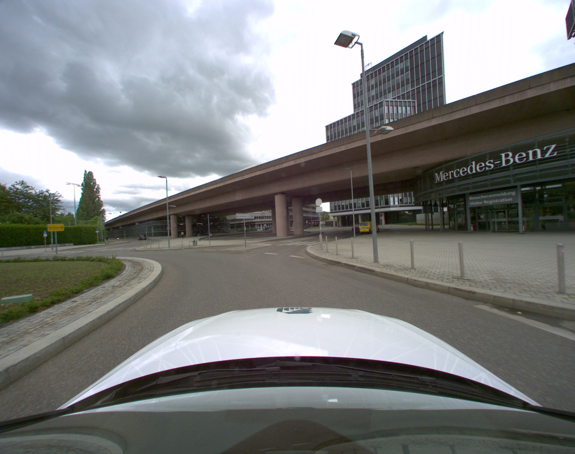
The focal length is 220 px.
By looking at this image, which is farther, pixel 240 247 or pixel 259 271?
pixel 240 247

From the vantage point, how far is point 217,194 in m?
50.5

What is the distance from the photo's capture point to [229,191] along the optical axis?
47230mm

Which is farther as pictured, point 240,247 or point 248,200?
point 248,200

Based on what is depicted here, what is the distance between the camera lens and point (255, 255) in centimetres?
1385

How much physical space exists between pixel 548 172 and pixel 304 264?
19.9m

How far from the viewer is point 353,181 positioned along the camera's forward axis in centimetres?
3166

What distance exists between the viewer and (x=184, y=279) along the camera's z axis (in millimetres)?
7343

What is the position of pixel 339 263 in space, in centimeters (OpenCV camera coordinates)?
(195, 152, 867)

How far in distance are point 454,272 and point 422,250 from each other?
5742mm

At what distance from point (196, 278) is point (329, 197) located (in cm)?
4349

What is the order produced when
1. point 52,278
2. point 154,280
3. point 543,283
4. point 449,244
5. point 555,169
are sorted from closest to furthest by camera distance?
point 543,283
point 154,280
point 52,278
point 449,244
point 555,169

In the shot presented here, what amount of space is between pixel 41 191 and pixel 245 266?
2269 inches

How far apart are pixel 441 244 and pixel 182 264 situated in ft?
50.6

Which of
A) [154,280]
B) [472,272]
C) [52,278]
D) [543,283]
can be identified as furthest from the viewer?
[52,278]

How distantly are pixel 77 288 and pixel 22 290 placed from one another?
2.34m

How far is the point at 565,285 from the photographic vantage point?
4.38 metres

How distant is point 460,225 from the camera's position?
26.7 m

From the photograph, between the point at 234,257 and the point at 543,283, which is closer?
the point at 543,283

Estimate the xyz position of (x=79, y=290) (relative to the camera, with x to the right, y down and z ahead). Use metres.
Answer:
(-5.31, 1.61, 5.39)

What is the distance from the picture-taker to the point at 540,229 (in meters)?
18.6

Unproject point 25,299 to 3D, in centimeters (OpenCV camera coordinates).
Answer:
(-598, 163, 483)

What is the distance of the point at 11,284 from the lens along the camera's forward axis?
267 inches
